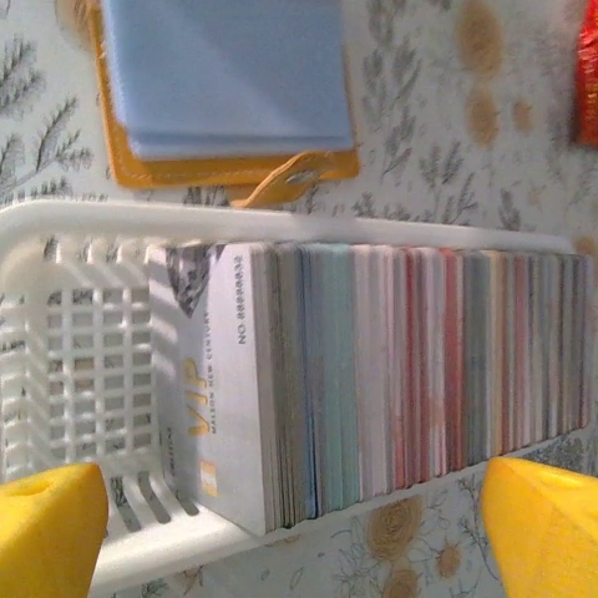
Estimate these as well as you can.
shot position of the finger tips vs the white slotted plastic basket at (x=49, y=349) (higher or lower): lower
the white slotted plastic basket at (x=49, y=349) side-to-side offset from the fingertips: left by 7.9 centimeters
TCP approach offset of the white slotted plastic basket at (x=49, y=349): 6.7 centimeters
